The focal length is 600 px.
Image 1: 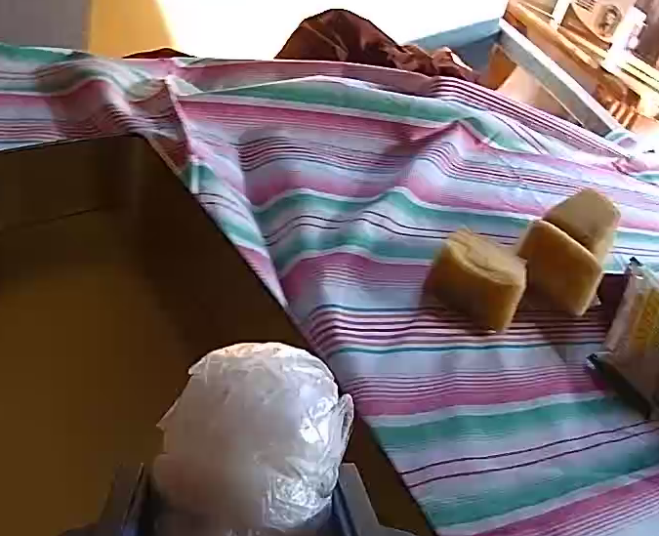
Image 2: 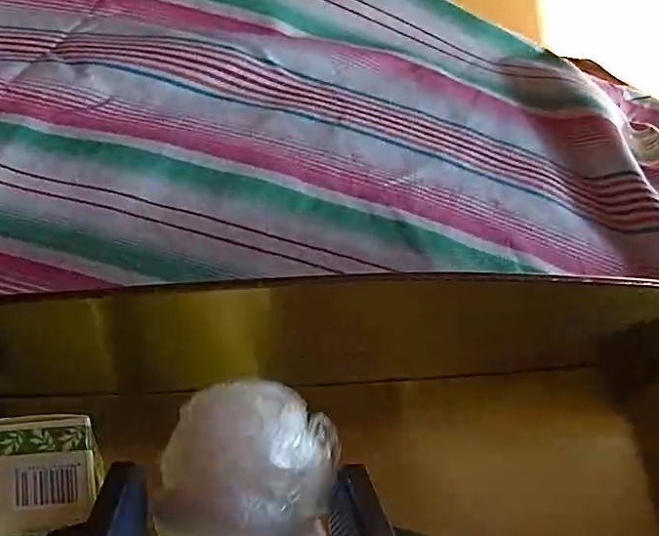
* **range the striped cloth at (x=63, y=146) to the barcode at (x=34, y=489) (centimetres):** 15.1
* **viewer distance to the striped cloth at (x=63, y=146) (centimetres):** 22.1
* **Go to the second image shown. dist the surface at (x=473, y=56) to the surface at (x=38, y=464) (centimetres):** 31.1
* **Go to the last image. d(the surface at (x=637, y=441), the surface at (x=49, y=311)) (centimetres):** 20.3
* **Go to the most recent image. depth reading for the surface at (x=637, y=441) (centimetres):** 19.8
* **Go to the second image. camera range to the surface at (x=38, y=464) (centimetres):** 11.9
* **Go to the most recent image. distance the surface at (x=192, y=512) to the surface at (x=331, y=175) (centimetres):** 16.1
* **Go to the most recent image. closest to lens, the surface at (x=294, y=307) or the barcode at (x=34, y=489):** barcode at (x=34, y=489)
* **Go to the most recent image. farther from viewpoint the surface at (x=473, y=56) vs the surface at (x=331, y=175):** surface at (x=473, y=56)
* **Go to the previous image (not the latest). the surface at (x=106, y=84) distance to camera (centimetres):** 41.2
